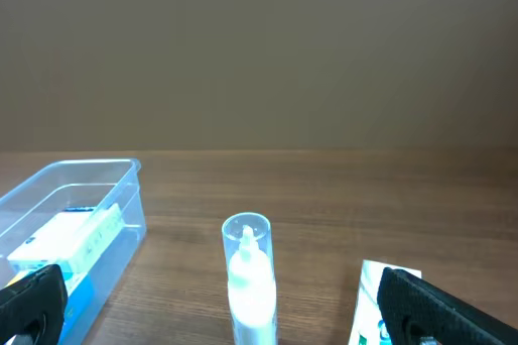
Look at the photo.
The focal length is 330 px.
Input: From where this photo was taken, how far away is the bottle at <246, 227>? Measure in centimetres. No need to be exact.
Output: around 19 cm
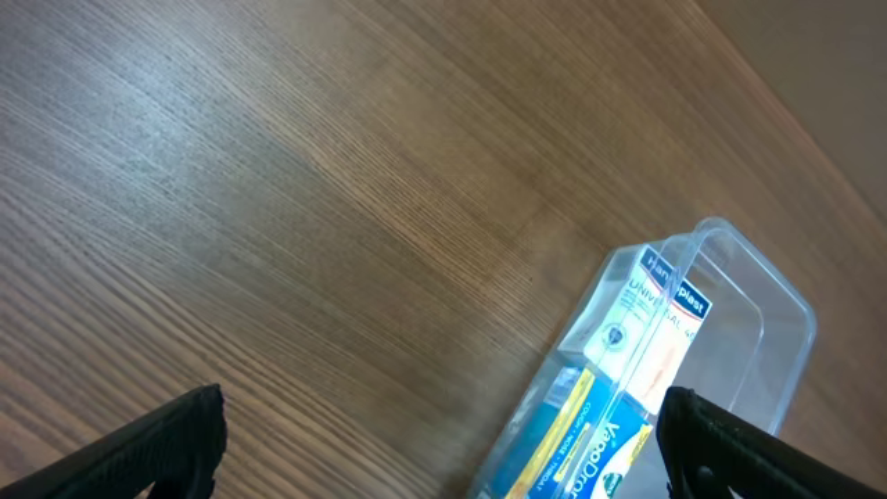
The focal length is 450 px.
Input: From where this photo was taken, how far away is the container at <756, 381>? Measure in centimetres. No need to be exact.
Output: around 34 cm
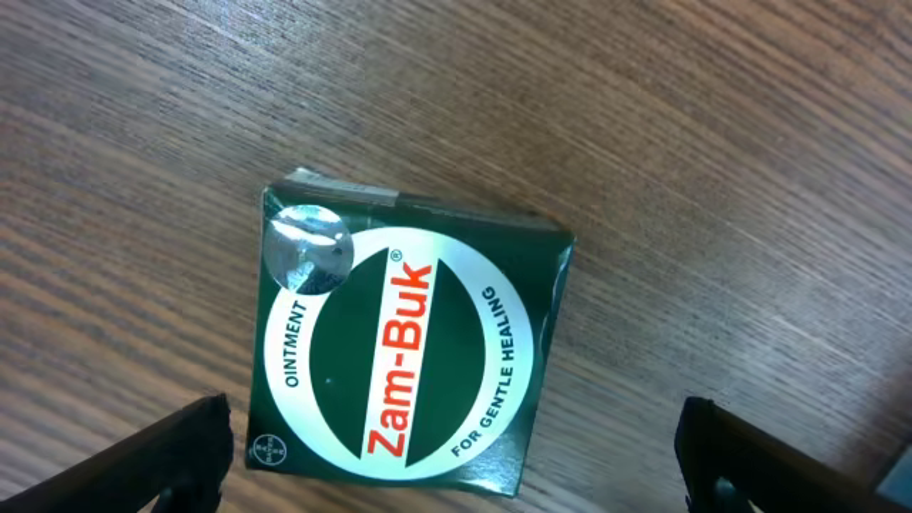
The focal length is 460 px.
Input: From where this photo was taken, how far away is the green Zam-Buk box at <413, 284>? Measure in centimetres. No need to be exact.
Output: around 9 cm
